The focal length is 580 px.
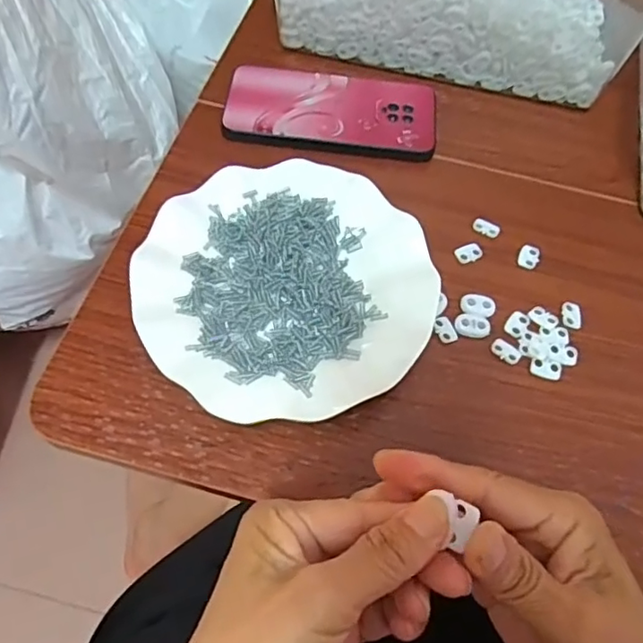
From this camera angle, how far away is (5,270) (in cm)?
71.4

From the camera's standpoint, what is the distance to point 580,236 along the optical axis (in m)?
0.42

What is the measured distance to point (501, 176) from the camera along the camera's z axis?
447 mm

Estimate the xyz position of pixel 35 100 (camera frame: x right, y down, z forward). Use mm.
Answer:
(-294, -227, 600)

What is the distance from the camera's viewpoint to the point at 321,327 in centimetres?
36.1

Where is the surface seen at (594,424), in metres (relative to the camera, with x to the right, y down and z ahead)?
(0.164, 0.062, 0.351)

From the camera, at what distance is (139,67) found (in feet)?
2.34

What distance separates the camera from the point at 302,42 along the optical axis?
0.50 m

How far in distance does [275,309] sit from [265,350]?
0.097 feet

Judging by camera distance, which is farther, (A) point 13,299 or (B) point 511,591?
(A) point 13,299

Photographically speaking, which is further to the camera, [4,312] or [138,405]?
[4,312]

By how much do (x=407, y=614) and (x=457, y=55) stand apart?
1.379 feet

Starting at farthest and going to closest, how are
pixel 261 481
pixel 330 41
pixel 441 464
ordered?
pixel 330 41 → pixel 261 481 → pixel 441 464

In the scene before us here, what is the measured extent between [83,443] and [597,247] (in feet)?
1.20

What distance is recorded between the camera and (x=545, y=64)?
46.0 centimetres

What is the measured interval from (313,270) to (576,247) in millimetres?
191

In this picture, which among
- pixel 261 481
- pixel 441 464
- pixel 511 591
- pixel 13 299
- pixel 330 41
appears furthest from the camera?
pixel 13 299

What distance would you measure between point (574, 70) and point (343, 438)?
1.145 ft

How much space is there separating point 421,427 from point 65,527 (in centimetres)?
65.5

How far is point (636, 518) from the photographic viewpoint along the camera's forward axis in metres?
0.33

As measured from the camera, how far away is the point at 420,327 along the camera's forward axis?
1.168 ft

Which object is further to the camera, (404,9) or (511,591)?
(404,9)

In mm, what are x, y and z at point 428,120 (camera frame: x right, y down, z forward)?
(84, -158, 459)
